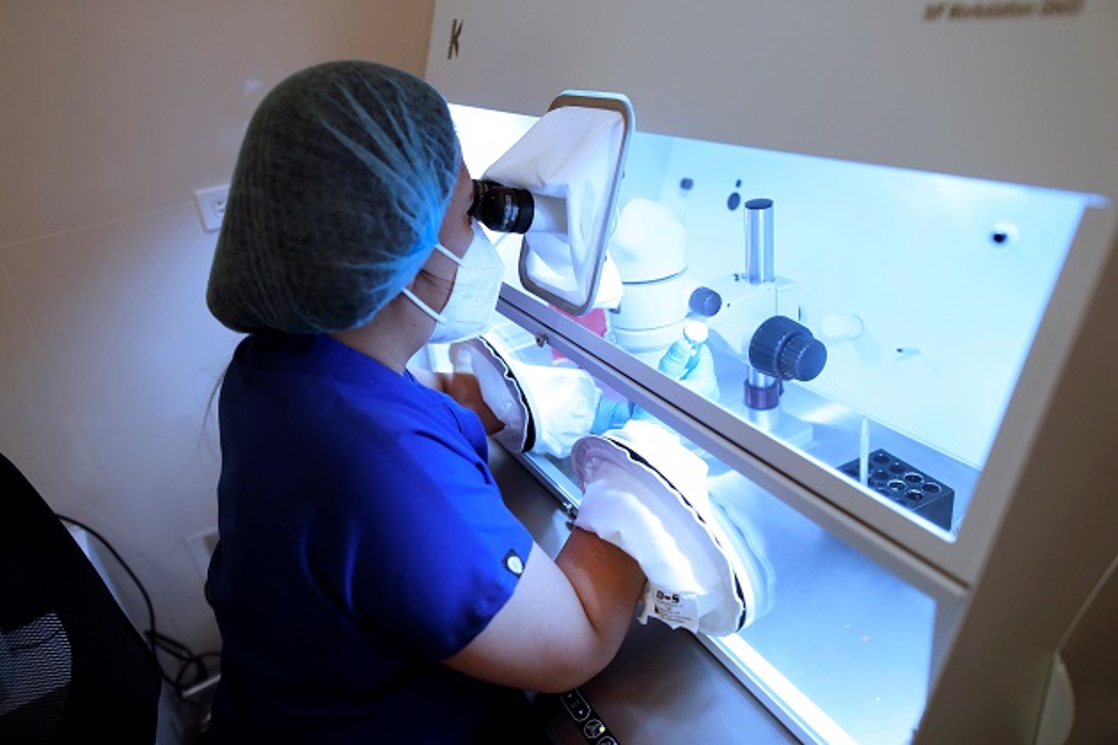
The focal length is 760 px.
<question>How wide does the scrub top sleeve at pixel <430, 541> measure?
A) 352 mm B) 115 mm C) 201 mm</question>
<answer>C</answer>
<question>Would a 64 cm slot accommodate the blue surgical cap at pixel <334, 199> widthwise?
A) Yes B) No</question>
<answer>A</answer>
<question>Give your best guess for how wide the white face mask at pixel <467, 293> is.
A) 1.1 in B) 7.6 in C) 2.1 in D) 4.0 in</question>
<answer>D</answer>
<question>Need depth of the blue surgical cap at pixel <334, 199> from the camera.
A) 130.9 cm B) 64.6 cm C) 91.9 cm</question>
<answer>B</answer>
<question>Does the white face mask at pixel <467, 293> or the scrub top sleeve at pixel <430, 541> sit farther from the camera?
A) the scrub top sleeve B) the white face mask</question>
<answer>B</answer>
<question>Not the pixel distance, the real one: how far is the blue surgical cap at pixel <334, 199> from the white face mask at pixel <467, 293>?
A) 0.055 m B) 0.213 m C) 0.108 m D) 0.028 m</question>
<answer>B</answer>
